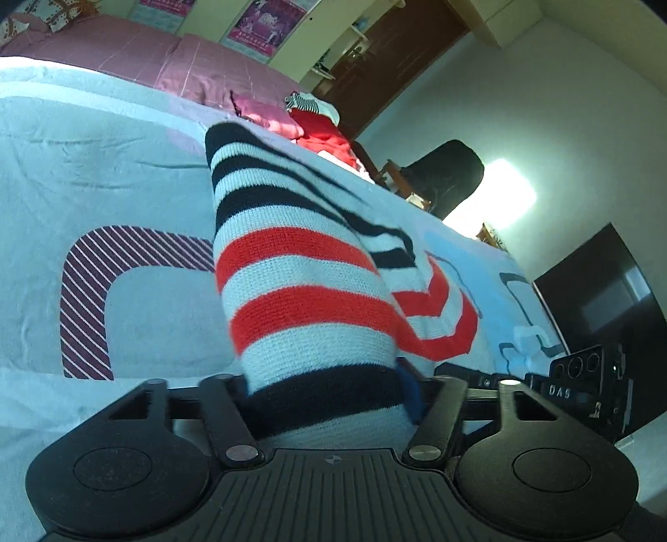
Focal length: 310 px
**does the light blue bed sheet at [104, 175] sit closer to the lens than point [399, 100] does
Answer yes or no.**
yes

**Can you see a dark chair? Answer yes or no.**
yes

**Give the pixel coordinates of a black screen.**
[604, 300]

**I want the one farther from the camera, point [519, 353] or the red garment at [325, 133].**
the red garment at [325, 133]

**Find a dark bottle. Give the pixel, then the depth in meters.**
The camera can't see the dark bottle from here.

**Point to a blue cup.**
I don't see any blue cup in this image.

